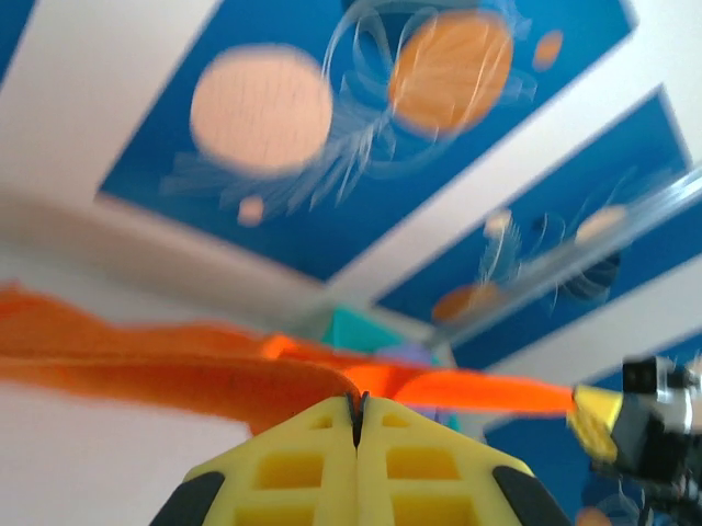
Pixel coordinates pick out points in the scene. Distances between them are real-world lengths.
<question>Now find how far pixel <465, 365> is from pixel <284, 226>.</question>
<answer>59.6 cm.</answer>
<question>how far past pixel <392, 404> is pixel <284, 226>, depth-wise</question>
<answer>60.3 cm.</answer>
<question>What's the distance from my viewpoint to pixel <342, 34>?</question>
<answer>48.3 cm.</answer>
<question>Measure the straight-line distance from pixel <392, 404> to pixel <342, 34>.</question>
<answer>48.9 cm.</answer>
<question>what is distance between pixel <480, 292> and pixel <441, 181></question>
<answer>38.7 cm.</answer>
